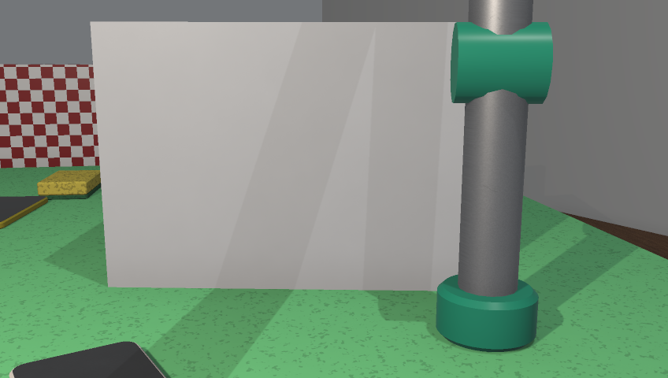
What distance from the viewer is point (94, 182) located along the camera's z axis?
95.4 cm

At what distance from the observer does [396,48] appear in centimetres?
51.7

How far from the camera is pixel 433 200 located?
54.0cm

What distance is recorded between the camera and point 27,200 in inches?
34.11

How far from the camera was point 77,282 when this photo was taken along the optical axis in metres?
0.57

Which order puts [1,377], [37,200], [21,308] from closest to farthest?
1. [1,377]
2. [21,308]
3. [37,200]

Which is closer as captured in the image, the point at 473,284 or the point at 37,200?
the point at 473,284

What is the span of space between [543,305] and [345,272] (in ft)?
0.53

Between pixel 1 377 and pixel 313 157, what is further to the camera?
pixel 313 157

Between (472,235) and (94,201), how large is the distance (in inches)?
24.35

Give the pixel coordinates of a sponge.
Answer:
(70, 184)

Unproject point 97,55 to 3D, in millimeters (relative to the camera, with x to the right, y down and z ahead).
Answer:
(-189, -106, 524)

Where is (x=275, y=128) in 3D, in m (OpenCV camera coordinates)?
(-0.047, -0.049, 0.532)

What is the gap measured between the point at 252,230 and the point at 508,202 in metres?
0.22

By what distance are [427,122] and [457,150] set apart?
1.31 inches

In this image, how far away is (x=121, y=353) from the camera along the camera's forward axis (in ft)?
1.37

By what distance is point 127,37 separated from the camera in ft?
1.71

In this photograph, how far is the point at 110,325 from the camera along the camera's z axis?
1.578 feet
